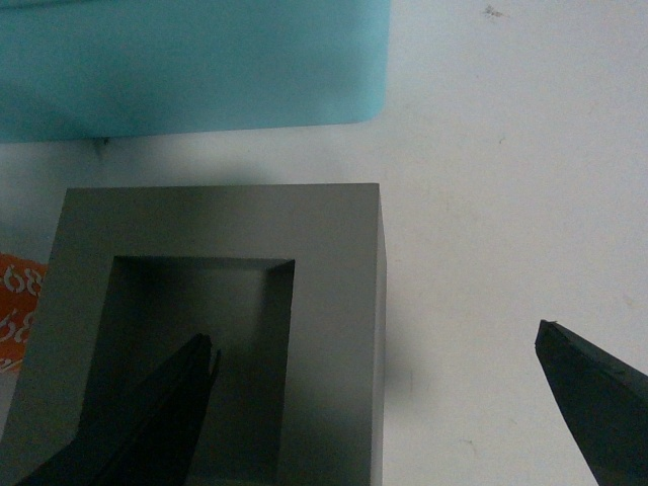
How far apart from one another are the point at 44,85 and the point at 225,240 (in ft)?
0.433

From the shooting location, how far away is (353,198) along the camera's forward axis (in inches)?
3.99

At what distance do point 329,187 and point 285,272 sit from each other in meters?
0.026

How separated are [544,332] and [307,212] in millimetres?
66

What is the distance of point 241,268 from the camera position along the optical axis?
0.110 metres

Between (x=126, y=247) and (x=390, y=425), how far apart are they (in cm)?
11.8

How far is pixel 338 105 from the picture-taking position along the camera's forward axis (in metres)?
0.181

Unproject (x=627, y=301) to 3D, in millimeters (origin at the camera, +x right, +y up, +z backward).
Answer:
(120, -21, -159)

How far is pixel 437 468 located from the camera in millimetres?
153

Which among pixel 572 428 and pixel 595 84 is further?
pixel 595 84

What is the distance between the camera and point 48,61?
6.05 inches

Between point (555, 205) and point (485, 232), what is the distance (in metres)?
0.032

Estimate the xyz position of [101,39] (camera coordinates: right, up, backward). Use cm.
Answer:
(-7.9, 7.4, -14.2)

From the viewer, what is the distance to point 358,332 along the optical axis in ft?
0.300

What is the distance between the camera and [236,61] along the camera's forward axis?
0.151m

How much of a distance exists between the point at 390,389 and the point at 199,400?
0.093m

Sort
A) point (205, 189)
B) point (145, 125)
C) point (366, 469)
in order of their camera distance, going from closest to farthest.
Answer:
point (366, 469), point (205, 189), point (145, 125)

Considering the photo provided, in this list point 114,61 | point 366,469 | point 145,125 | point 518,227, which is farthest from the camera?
point 145,125

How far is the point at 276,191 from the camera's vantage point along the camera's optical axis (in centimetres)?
10.6

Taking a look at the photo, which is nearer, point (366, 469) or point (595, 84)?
point (366, 469)

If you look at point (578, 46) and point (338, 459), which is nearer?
point (338, 459)

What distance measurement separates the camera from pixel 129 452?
0.065m

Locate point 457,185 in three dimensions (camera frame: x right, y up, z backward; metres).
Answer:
(0.060, 0.028, -0.182)
